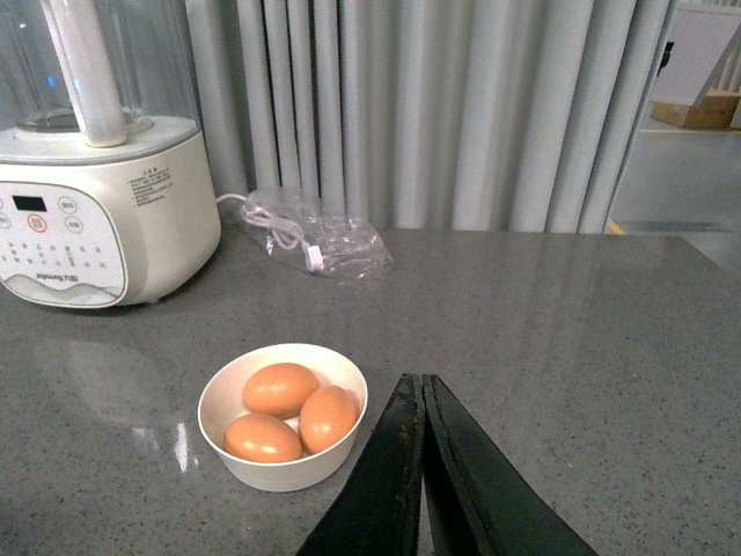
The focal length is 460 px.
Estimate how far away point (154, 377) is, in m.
0.414
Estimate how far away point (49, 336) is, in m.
0.467
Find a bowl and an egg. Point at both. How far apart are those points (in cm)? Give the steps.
Bowl: pixel (220, 404), depth ≈ 34.0 cm
Egg: pixel (279, 388), depth ≈ 34.7 cm
Gap across the image ≈ 4.4 cm
Depth gap = 34.7 − 34.0 = 0.7 cm
Distance = √(gap across the image² + depth gap²) = √(4.4² + 0.7²) = 4.5 cm
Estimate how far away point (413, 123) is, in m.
0.638
